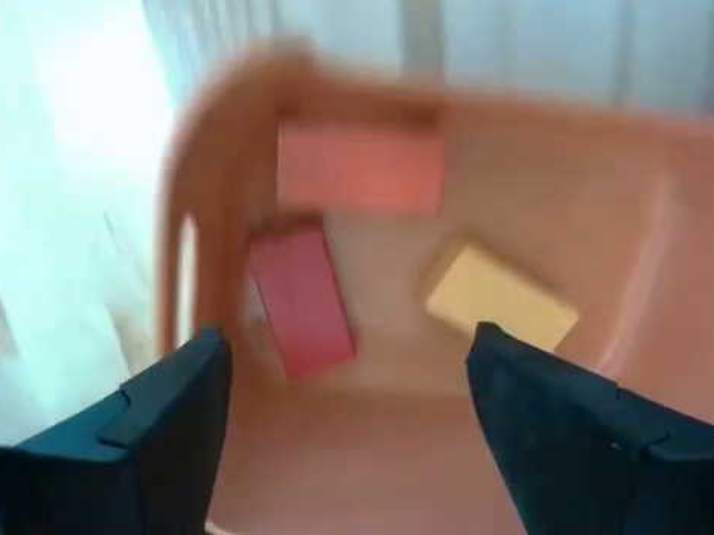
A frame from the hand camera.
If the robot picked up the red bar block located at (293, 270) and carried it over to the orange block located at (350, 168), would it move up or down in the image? up
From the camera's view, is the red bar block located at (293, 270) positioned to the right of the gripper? no
